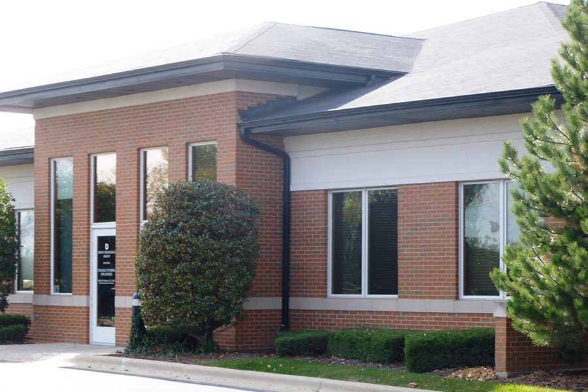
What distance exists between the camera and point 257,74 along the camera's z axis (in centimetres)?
1917

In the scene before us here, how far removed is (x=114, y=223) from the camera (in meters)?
21.6

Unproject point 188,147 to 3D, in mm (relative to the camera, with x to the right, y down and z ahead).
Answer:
(-2102, -957, 20312)

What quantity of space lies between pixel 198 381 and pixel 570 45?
7.23 metres

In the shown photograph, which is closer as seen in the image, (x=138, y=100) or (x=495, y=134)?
(x=495, y=134)

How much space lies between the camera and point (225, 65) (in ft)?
59.6

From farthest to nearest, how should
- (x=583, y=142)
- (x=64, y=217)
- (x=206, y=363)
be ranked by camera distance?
(x=64, y=217), (x=206, y=363), (x=583, y=142)

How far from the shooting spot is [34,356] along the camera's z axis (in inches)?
739

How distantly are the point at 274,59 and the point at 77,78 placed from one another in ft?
16.9

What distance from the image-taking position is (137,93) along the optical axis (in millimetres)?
21141

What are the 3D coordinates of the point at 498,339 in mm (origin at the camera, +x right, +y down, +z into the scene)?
(2810, 1974, 14031)

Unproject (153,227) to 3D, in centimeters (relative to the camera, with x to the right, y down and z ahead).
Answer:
(-247, 54, 1788)

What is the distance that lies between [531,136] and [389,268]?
236 inches

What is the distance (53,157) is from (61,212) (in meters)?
1.25

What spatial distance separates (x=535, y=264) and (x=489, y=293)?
4311mm

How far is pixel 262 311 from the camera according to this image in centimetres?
1950

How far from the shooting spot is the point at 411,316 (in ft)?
58.5

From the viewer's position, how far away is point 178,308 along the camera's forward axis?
1745 centimetres

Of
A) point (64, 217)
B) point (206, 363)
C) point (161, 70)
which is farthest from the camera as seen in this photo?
point (64, 217)

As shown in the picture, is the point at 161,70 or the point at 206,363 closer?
the point at 206,363

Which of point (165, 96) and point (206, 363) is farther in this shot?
point (165, 96)

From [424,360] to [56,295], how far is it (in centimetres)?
1075

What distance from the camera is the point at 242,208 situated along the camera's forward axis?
1825cm
